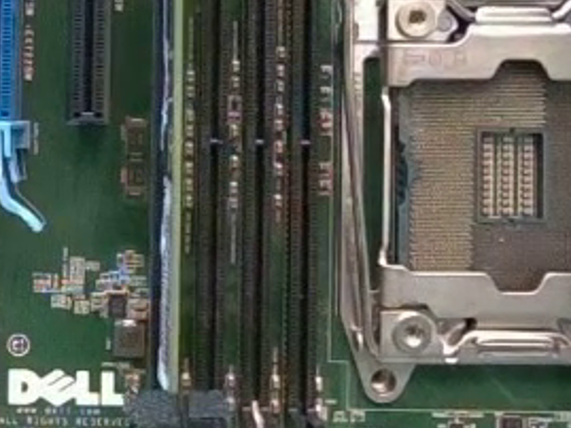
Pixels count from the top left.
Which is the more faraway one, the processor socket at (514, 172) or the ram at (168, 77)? the processor socket
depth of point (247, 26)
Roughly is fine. 19 centimeters
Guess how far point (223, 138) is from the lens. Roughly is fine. 19 centimeters
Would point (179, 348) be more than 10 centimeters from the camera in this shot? yes
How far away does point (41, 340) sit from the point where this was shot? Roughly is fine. 19 centimeters
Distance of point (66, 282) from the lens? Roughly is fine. 19 centimeters
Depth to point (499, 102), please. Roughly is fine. 20 centimeters
